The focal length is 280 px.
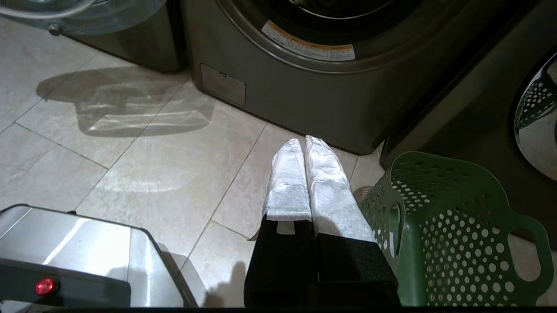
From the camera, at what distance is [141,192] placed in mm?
836

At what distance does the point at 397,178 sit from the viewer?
2.371ft

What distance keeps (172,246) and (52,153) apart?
48.0 centimetres

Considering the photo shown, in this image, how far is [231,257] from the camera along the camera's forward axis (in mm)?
784

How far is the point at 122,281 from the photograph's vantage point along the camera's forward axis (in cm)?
49.4

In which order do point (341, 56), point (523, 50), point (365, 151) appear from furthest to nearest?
point (365, 151)
point (341, 56)
point (523, 50)

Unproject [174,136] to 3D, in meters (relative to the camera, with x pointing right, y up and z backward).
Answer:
(-0.349, 0.073, -0.946)

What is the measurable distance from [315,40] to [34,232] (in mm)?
720

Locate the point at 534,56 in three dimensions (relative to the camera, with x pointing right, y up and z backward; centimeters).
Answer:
(45.7, 18.1, -49.4)

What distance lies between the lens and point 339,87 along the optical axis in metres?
0.75

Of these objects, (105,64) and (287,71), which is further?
(105,64)

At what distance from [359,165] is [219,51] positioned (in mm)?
602

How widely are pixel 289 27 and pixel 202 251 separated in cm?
64.9

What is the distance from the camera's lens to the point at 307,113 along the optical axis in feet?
2.92

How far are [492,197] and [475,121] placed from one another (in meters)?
0.18

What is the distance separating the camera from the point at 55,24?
623 millimetres

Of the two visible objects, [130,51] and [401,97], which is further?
[130,51]

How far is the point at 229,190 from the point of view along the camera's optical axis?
87.9 centimetres

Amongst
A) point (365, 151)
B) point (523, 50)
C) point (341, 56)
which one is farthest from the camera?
point (365, 151)

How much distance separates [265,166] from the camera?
935 mm

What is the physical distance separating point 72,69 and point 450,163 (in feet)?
4.10

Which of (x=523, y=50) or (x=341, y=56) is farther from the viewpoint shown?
(x=341, y=56)

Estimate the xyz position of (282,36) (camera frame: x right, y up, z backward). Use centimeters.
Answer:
(0.9, 31.4, -72.5)
